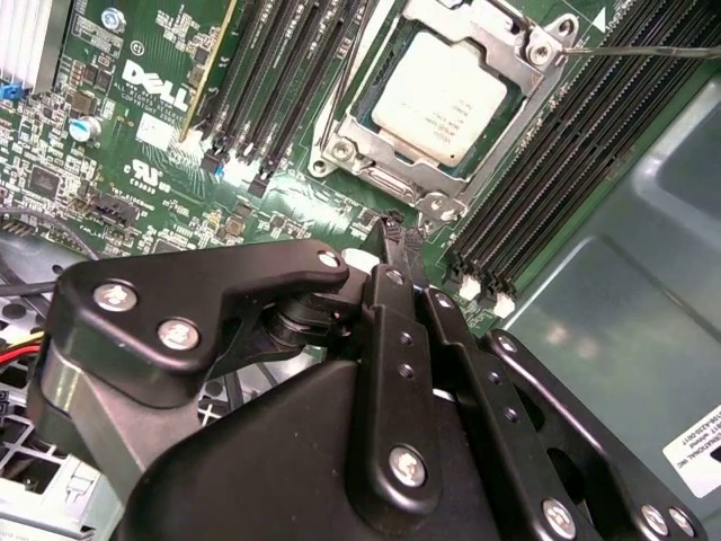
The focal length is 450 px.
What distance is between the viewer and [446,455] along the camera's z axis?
8.0cm

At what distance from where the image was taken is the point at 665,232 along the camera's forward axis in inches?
6.56

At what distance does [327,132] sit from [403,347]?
0.382ft

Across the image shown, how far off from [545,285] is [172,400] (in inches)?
7.46

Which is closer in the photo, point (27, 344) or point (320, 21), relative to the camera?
point (320, 21)

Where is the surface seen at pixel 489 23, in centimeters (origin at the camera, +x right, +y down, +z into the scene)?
(4.8, -8.9, 16.1)

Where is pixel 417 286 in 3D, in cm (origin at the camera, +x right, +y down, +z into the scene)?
(1.8, 0.6, 13.5)

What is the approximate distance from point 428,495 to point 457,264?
150 millimetres

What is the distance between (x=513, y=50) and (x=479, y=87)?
0.017m

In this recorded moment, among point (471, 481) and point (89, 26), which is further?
point (89, 26)

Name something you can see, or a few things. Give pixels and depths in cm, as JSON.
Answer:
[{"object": "cpu cover", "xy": [513, 141], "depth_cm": 18.7}]

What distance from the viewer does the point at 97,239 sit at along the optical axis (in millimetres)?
209

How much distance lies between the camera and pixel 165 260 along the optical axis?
85 mm

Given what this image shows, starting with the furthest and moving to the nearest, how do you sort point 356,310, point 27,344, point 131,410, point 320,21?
point 27,344 → point 320,21 → point 356,310 → point 131,410

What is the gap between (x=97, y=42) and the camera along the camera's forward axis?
0.168 meters

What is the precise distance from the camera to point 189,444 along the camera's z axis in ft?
0.199

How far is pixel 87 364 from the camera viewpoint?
67 millimetres

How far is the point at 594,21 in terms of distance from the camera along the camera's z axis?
167 mm
